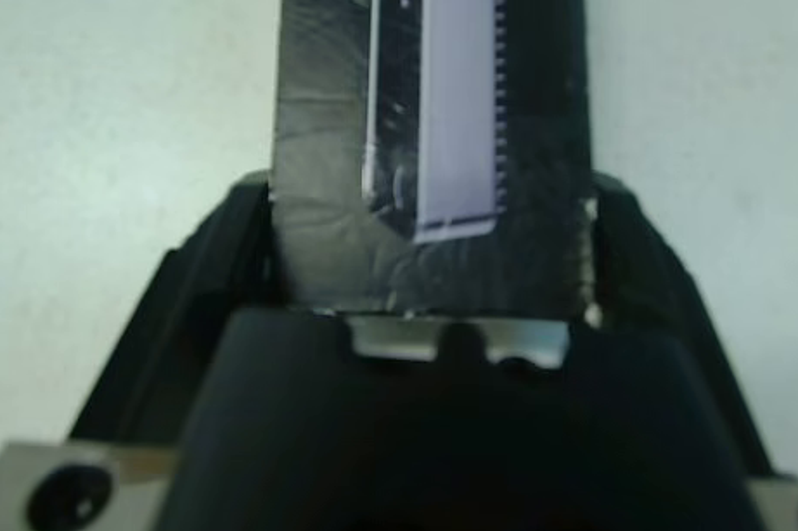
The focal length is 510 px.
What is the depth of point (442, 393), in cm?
5.1
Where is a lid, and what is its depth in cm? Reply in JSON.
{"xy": [452, 19], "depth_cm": 9.6}
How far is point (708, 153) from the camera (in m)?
0.125
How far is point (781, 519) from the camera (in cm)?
4.9
